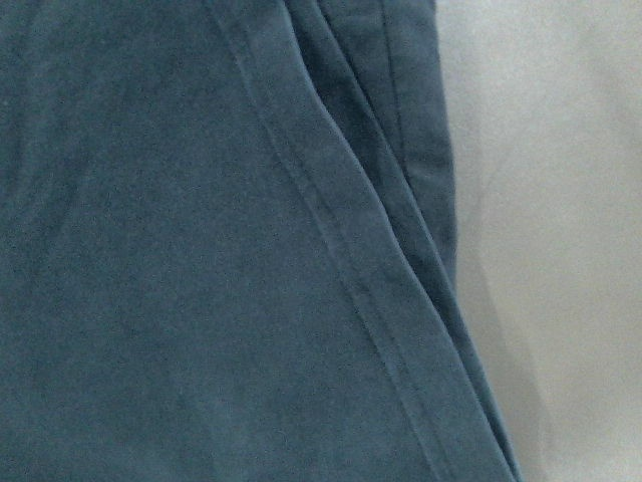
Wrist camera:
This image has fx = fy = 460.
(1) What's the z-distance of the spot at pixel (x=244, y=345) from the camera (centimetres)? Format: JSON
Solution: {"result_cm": 14.8}
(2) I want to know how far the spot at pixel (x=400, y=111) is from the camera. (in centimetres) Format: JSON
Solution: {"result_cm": 13.8}
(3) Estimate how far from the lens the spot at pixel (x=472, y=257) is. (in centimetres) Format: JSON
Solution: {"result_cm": 14.5}
